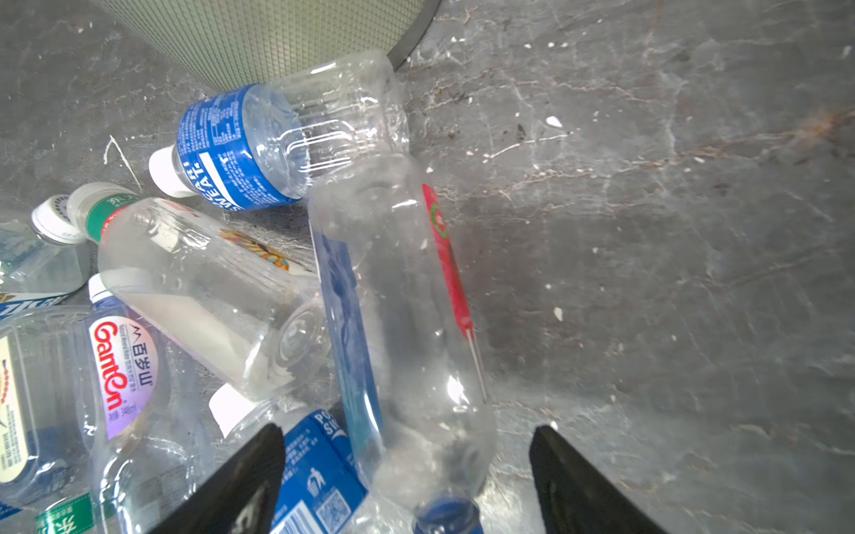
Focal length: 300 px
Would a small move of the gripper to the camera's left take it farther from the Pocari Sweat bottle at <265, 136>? no
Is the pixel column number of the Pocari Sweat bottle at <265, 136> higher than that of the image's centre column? no
